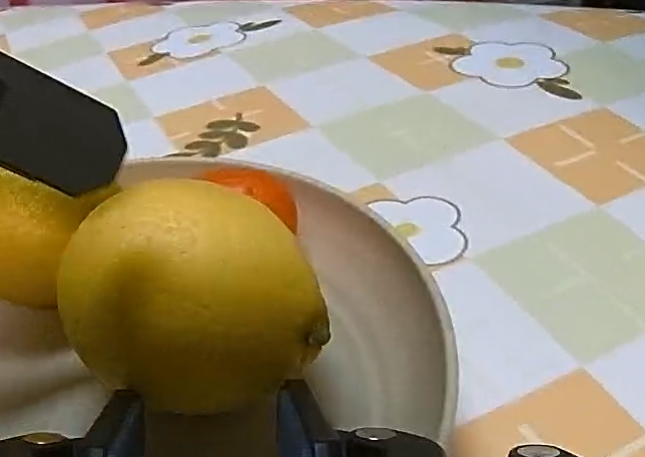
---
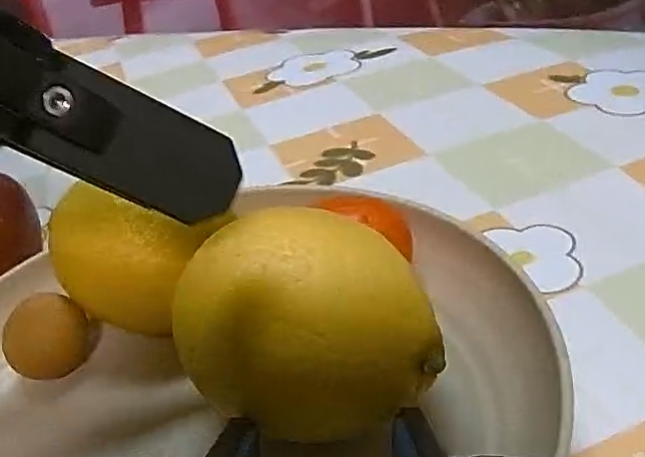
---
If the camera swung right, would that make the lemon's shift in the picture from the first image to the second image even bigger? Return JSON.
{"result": "no"}
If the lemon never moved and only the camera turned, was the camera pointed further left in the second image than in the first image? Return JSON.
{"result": "yes"}
